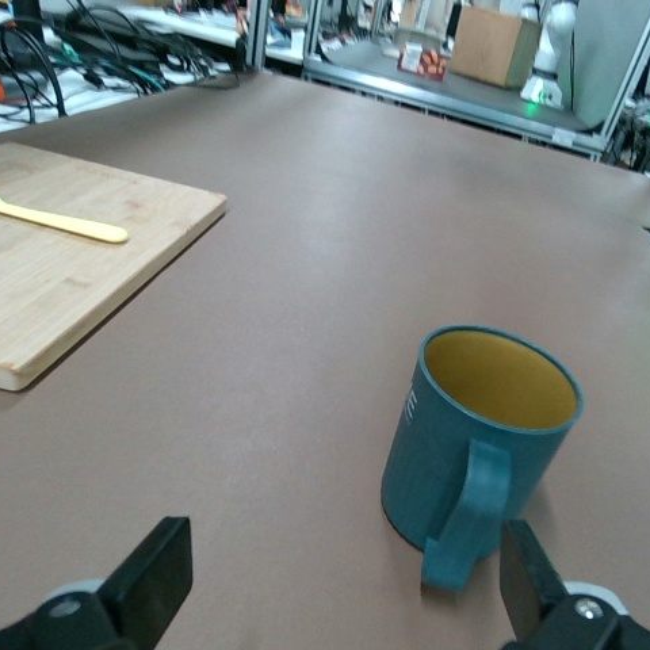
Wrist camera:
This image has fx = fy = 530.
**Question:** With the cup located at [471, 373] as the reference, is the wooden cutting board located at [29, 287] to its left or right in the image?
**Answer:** Left.

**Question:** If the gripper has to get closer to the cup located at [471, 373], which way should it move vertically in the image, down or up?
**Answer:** Up.

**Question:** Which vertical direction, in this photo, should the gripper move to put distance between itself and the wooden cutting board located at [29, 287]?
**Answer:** Down.

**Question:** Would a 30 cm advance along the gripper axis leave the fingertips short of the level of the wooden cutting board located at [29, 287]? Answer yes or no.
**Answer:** No.

